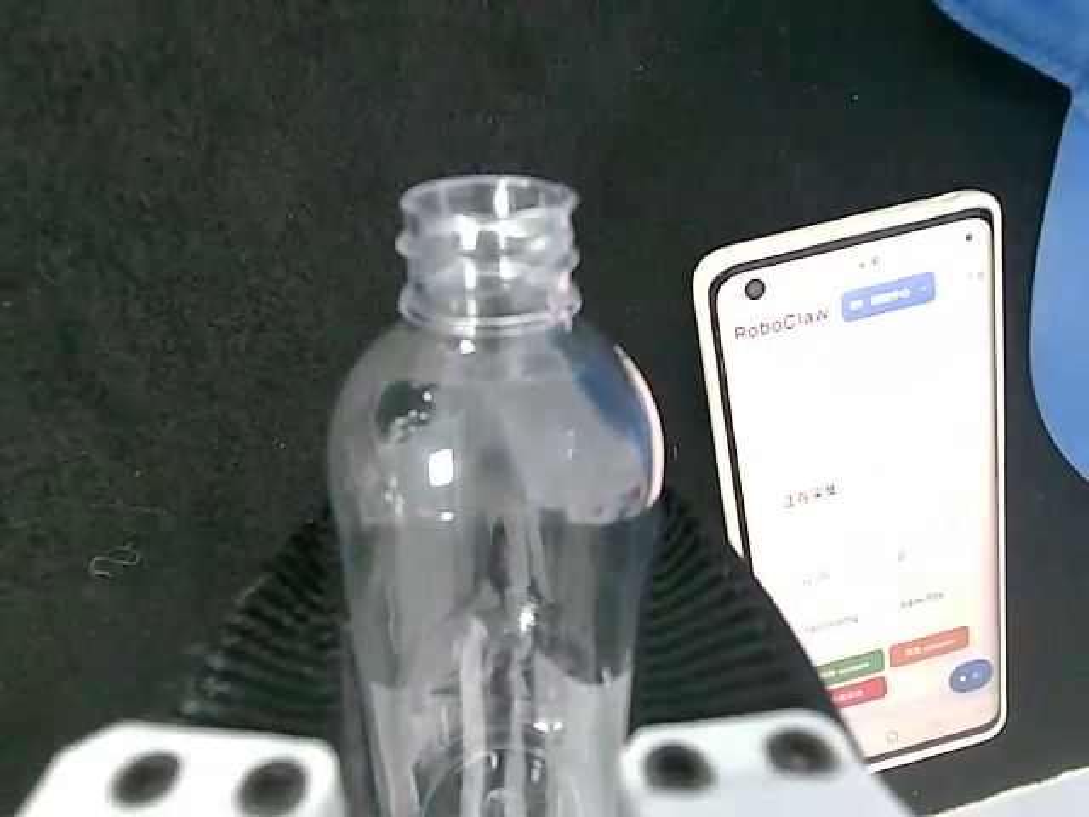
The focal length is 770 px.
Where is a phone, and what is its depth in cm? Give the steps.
Location: (860, 479)
Edges: (723, 508), (1004, 468)
Size in the image = √((1004 - 723)² + (508 - 468)²) = 284 px
Real size ≈ 7.8 cm
Distance from the camera = focal length · real size / size in the image = 770 · 7.8 / 284 = 21.1 cm
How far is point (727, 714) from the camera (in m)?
0.084
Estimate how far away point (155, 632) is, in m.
0.200
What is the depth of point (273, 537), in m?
0.197
